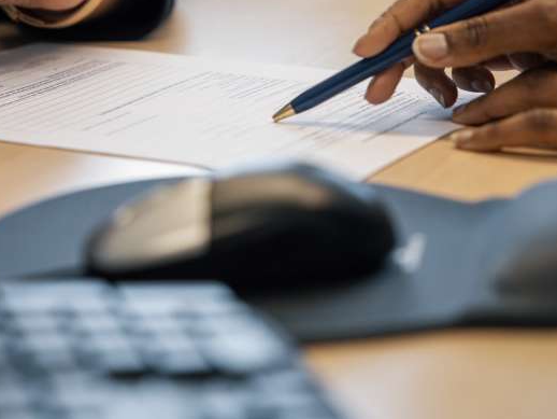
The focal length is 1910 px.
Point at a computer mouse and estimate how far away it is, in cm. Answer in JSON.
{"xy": [248, 229], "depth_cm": 65.1}
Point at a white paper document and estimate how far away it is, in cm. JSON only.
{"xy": [151, 106], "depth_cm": 87.9}
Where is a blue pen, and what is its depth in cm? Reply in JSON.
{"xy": [405, 45], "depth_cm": 85.7}
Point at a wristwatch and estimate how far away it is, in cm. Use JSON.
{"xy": [88, 2], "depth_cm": 102.2}
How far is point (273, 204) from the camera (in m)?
0.65
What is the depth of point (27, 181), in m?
0.78
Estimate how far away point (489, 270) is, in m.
0.67
